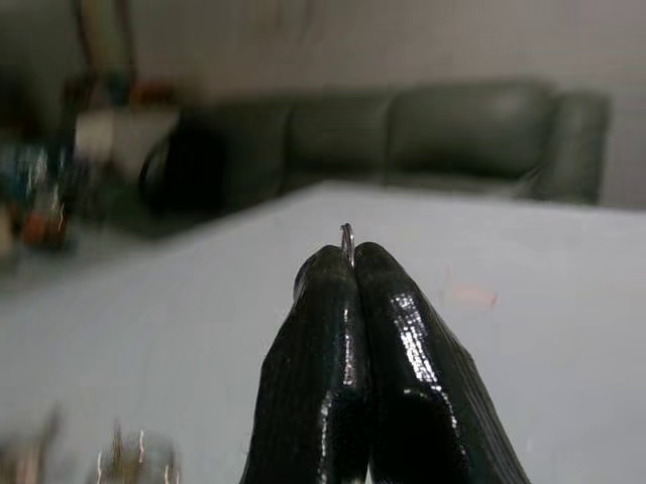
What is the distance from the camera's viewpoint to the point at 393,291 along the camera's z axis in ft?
0.233

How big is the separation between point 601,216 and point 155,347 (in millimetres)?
860

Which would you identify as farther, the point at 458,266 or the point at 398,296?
the point at 458,266

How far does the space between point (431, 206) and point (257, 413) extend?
0.830 m

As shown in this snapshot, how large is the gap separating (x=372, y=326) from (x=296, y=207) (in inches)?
31.26

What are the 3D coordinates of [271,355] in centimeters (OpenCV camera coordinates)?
(-0.8, 2.0, 6.8)

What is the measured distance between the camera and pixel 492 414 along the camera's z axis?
61 mm

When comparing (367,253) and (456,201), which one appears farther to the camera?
(456,201)

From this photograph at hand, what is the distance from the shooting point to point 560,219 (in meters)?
0.792

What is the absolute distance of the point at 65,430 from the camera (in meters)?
0.243

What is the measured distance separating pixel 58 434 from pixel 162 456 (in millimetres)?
70

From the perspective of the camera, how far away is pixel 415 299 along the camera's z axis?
0.229 ft

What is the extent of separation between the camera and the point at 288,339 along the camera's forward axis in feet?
0.217

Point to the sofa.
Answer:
[404, 131]

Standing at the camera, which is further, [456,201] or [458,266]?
[456,201]

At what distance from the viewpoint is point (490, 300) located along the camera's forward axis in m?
0.374

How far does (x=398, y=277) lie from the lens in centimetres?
7.5

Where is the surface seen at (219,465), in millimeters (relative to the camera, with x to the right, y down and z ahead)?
(-51, 121, 216)
